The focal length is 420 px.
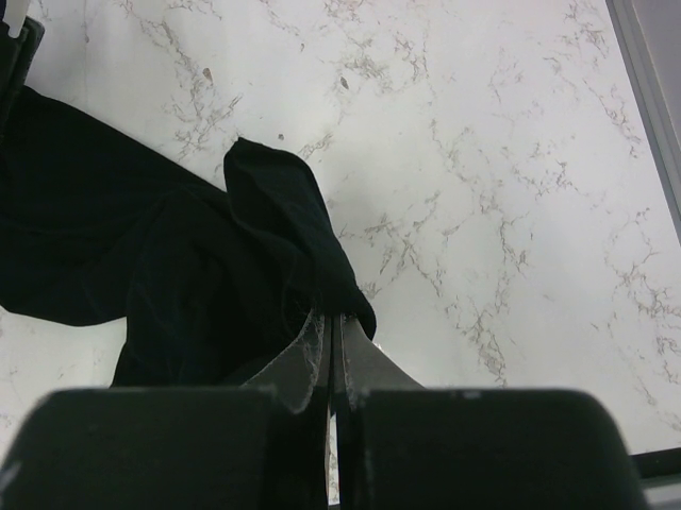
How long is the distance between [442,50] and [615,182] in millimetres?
204

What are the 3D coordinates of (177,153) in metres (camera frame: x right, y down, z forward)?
(-0.144, -0.092, 0.371)

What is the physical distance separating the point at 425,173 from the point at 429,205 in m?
0.03

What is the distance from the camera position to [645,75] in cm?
40.1

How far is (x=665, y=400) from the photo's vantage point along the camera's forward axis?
34.1 cm

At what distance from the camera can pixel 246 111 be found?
38.1 cm

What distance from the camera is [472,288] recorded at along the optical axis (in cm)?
35.5

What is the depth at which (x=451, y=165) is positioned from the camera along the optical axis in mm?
376

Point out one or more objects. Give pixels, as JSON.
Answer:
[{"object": "black t-shirt", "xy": [267, 243]}]

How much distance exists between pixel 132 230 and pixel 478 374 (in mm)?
296

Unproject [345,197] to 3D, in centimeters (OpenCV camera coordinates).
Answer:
(0.6, -5.2, 36.7)

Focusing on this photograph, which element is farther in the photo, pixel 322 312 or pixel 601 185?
pixel 601 185

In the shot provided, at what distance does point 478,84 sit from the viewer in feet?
1.29

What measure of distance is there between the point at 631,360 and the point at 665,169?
18.2 cm

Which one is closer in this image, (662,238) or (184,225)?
(184,225)

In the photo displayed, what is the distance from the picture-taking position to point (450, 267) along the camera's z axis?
35.8 cm

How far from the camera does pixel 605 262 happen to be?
1.190 feet
